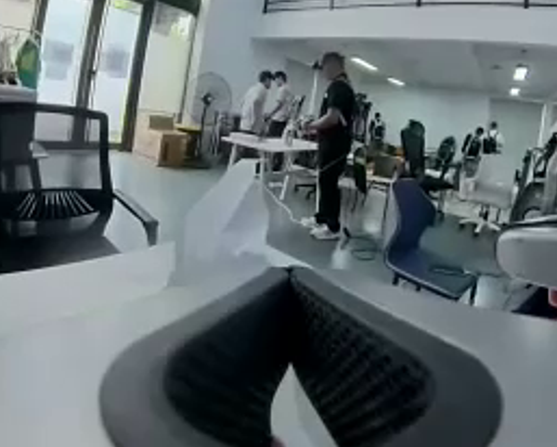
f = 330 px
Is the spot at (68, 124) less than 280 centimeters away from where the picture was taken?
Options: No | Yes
Yes
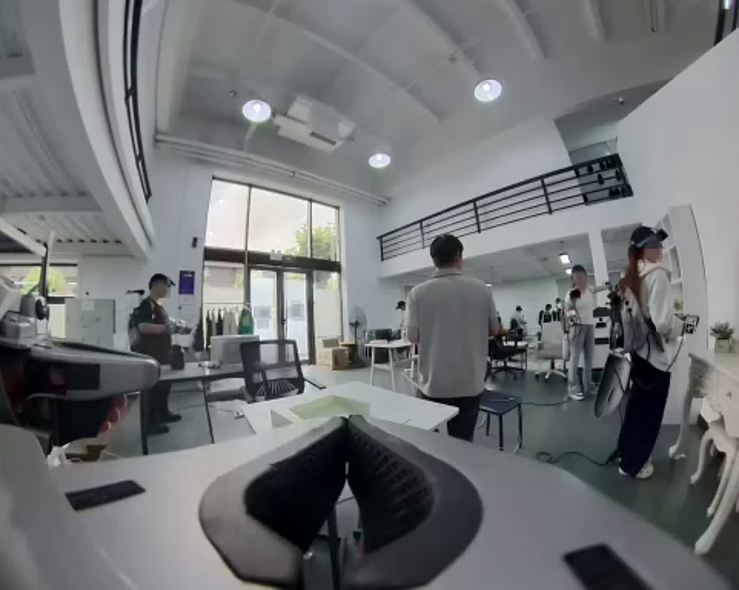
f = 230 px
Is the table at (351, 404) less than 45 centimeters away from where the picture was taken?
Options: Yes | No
No
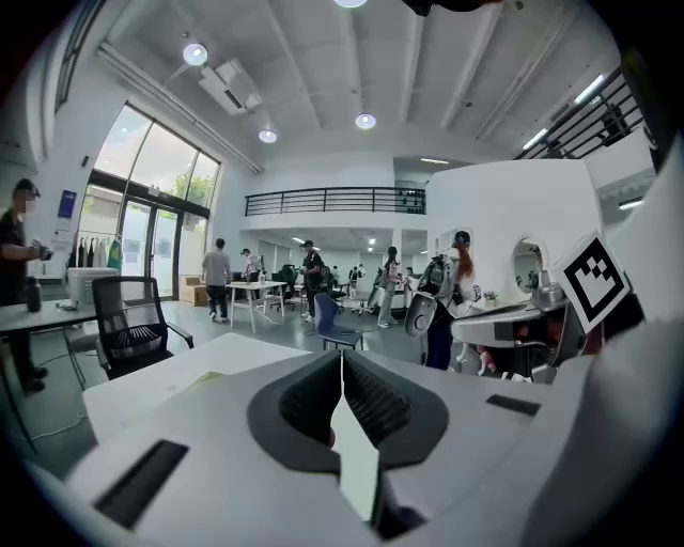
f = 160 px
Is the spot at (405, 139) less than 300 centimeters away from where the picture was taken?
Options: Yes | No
No
